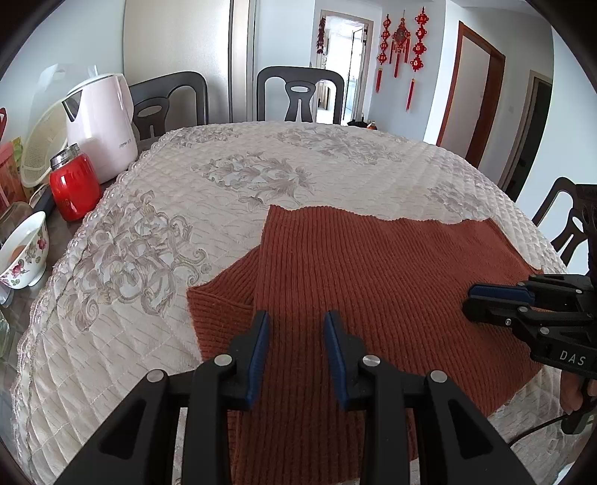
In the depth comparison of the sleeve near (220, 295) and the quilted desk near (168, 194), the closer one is the sleeve.
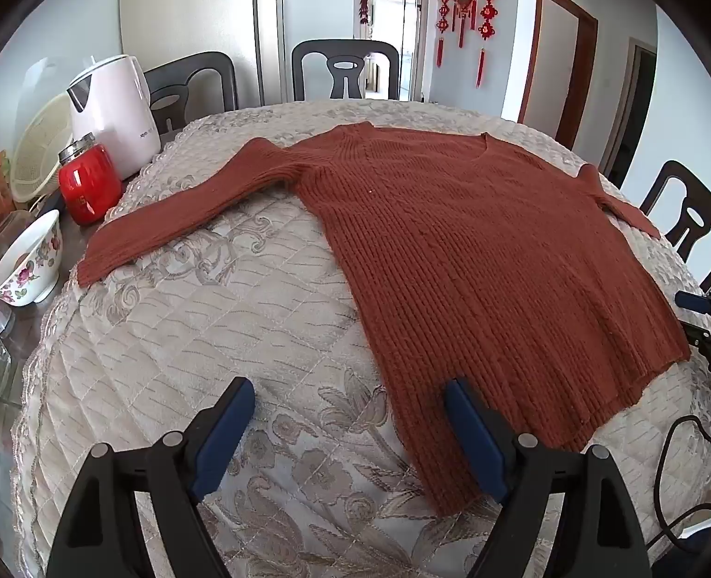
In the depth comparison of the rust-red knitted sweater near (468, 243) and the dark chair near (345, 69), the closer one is the rust-red knitted sweater.
